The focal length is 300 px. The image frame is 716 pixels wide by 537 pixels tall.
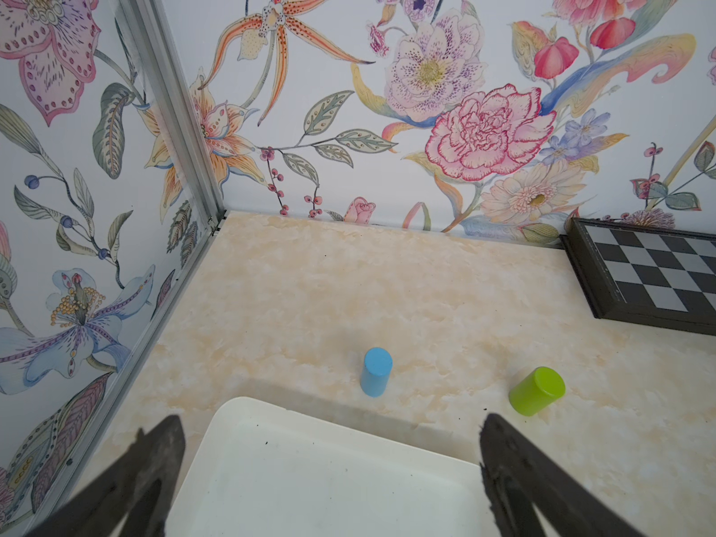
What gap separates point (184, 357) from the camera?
0.360 m

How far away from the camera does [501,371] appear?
38.3 cm

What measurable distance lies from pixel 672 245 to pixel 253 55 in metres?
0.658

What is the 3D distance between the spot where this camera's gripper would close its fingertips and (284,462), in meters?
0.253

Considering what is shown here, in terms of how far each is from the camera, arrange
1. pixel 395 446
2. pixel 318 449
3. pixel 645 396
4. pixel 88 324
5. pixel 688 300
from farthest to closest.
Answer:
pixel 688 300 → pixel 645 396 → pixel 88 324 → pixel 318 449 → pixel 395 446

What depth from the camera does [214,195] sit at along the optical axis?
535mm

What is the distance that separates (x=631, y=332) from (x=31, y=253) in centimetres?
70.0

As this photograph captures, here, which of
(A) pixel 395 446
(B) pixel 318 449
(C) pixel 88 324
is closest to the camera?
(A) pixel 395 446

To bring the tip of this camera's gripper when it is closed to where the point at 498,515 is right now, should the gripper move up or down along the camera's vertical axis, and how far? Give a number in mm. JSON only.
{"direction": "down", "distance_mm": 18}

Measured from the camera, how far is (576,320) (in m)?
0.440

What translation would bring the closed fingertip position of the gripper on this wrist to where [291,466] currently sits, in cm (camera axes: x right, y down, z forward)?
(-6.0, 13.6, 20.3)

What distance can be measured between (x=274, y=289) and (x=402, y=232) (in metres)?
0.236

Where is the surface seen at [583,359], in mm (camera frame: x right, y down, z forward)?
(279, 105, 402)

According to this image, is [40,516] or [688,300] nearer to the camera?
[40,516]

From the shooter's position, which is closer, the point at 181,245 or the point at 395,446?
the point at 395,446

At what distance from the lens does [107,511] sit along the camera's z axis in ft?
0.201

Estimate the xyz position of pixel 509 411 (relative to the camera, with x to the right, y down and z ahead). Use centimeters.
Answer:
(16.7, 15.0, 35.5)

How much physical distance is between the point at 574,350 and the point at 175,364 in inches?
19.74

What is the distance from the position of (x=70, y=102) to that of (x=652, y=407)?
2.293 feet

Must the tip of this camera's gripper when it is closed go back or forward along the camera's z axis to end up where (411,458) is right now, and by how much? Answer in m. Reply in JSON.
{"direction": "forward", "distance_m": 0.199}

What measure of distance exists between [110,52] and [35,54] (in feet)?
0.295

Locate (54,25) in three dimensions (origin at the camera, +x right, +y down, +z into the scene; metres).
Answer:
(-0.285, -0.214, 0.256)

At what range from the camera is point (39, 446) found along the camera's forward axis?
292 mm

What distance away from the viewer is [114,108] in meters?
0.331

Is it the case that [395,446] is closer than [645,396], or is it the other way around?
[395,446]

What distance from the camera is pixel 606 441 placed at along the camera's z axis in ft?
1.128

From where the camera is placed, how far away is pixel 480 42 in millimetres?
359
